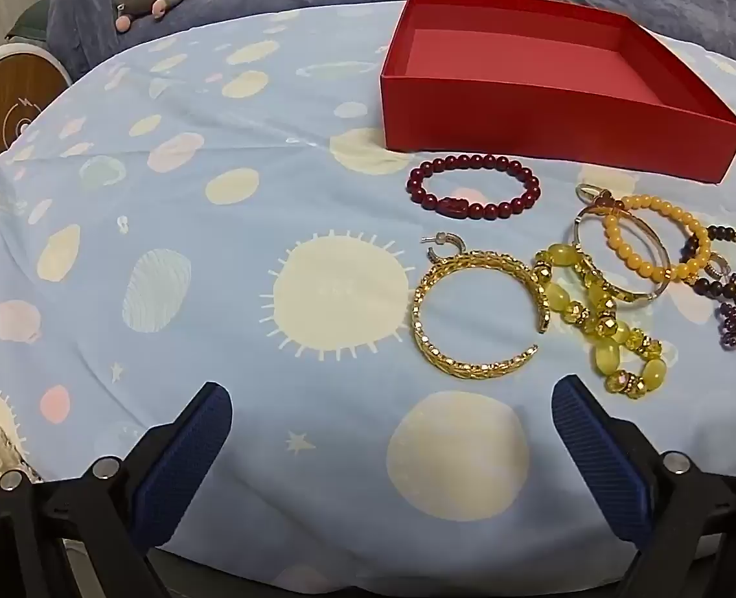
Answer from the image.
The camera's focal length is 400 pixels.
Relative to the camera, the surface at <529, 402> sits at a depth of 13.6 centimetres.
From the camera's viewpoint, the closer of the surface at <303, 327> and the surface at <440, 517> is the surface at <440, 517>.
Seen from the camera, the surface at <100, 385> lies at a depth of 15.3 centimetres.
The surface at <679, 227> lies at roughly 17.3 centimetres from the camera.
The surface at <435, 262> sits 17.6 centimetres from the camera.
